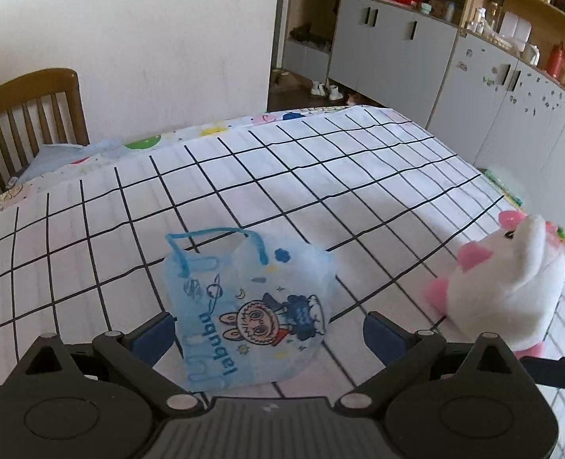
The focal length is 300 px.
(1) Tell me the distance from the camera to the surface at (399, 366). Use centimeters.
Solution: 7.2 cm
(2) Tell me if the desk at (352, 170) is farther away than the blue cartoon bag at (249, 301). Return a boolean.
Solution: True
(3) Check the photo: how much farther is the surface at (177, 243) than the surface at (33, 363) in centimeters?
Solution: 14.4 cm
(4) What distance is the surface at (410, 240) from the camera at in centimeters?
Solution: 23.6 cm
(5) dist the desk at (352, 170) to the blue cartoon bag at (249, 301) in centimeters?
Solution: 18.3 cm
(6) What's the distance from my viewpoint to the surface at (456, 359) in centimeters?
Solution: 7.5 cm
